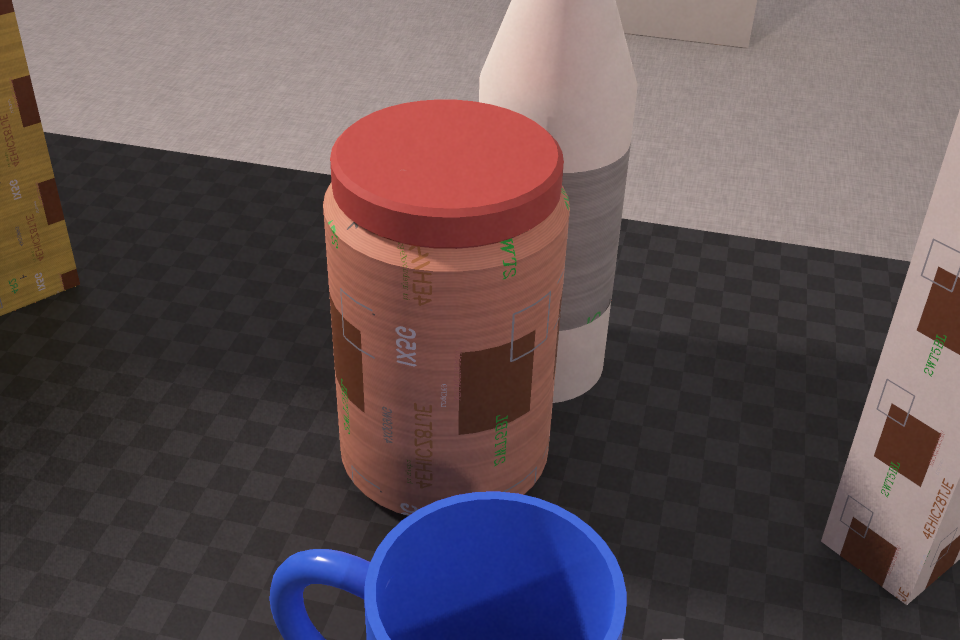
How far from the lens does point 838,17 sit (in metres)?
3.15

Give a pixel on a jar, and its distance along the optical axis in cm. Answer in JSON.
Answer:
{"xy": [445, 298], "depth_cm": 35.4}

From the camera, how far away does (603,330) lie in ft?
1.56

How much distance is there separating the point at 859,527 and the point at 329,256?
0.705 feet

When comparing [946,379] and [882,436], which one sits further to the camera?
[882,436]

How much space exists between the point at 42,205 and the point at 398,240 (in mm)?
237

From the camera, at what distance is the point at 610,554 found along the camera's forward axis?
0.995 ft

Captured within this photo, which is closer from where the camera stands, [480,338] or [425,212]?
[425,212]

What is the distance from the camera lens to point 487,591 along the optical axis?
344 mm

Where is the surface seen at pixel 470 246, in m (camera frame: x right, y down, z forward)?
(-0.003, -0.023, 0.347)

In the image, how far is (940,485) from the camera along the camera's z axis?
1.200 feet

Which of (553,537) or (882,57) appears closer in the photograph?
(553,537)

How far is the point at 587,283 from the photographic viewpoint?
1.464 feet

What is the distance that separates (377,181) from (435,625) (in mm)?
141

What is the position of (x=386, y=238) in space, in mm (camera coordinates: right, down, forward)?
(-30, -26, 352)

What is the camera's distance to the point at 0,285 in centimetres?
51.0

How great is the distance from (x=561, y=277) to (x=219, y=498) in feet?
0.53

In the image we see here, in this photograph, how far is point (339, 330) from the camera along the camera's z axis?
0.39 meters
